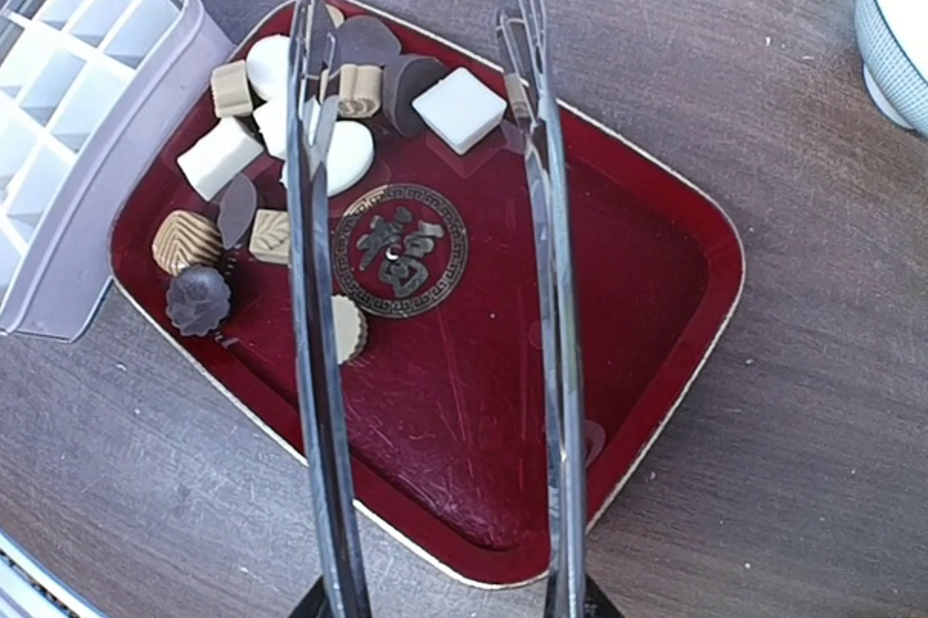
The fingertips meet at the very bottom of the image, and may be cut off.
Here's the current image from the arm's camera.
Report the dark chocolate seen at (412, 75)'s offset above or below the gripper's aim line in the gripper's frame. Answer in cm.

Move the gripper 9.8 cm up.

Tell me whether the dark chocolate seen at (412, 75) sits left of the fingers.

yes

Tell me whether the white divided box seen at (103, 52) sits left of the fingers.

yes

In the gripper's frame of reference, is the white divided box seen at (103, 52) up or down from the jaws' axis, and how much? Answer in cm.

It's 12.7 cm up in the gripper's frame.

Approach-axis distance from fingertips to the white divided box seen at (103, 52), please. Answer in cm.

Still 15.7 cm.

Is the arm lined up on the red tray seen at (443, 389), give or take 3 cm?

yes

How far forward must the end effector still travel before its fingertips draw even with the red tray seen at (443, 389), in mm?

106 mm.

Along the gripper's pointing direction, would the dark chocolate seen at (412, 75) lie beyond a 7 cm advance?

yes

